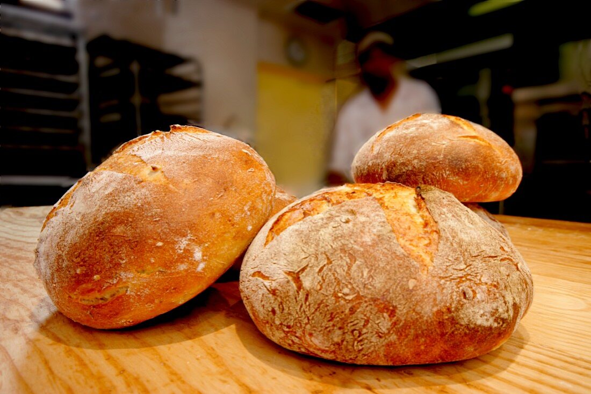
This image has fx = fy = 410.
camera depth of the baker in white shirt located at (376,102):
162 cm
